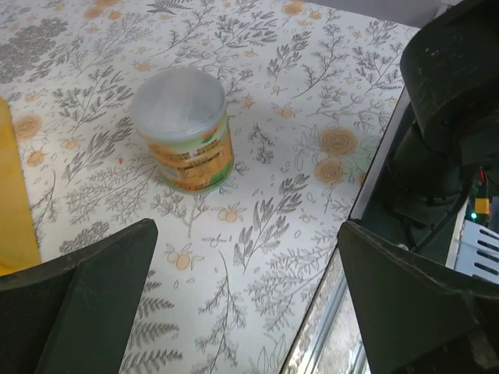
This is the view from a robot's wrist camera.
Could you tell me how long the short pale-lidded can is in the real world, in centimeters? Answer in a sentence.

The length of the short pale-lidded can is about 10.8 cm.

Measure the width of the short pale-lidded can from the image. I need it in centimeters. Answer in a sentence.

The real-world width of the short pale-lidded can is close to 6.8 cm.

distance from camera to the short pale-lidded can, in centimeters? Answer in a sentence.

Measured from the camera, the short pale-lidded can is 22.9 cm away.

